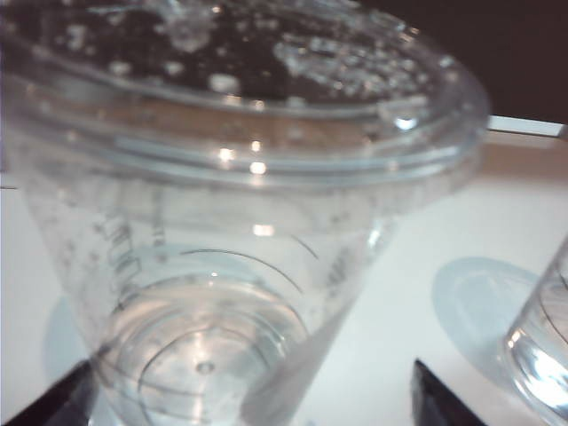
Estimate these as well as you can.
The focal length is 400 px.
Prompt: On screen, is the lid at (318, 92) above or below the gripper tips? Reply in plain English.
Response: In the camera image, the lid at (318, 92) is above the gripper tips.

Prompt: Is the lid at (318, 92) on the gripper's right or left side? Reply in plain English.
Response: The side of the gripper that the lid at (318, 92) is on is the right.

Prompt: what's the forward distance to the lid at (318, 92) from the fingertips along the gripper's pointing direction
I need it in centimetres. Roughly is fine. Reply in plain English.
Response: Measured along the approach axis, the fingertips are short of the lid at (318, 92) by 38 centimetres.

